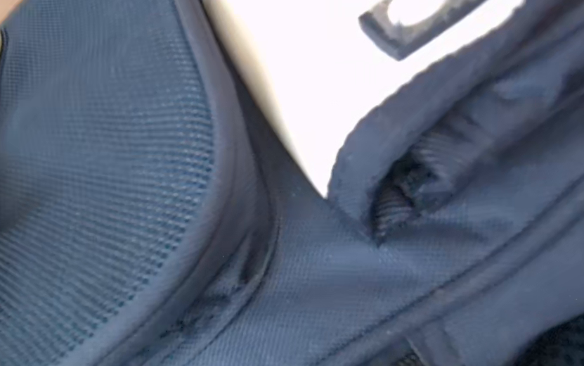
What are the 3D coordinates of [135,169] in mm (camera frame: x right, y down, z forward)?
(-40, -3, 124)

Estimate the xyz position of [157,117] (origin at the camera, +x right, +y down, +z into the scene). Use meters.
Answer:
(-0.036, -0.015, 0.130)

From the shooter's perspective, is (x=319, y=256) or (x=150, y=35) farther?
(x=150, y=35)

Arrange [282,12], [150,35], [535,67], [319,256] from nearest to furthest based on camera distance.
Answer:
1. [535,67]
2. [319,256]
3. [282,12]
4. [150,35]

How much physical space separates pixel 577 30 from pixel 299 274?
2.65 inches

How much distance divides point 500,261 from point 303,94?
0.182 feet

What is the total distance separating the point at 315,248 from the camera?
0.343 feet

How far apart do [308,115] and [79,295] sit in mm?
67

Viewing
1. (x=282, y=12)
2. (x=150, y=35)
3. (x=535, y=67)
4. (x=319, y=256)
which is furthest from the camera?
(x=150, y=35)

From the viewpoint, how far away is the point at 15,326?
0.378ft

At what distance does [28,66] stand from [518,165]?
179 mm

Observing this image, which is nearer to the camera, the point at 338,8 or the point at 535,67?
the point at 535,67

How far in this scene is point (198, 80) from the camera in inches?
5.05

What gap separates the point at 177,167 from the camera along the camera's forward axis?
115 millimetres

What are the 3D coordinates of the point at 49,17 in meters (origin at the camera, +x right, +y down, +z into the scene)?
(-0.094, -0.059, 0.196)

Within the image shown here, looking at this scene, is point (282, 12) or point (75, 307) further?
point (282, 12)

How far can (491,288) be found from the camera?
0.091m

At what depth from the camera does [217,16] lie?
0.150 m

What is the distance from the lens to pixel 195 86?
12.7 cm

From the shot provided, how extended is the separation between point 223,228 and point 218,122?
26mm

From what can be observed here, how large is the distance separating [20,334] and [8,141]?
8.6 cm

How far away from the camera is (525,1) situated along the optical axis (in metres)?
0.086

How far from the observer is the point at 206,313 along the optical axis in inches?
4.18
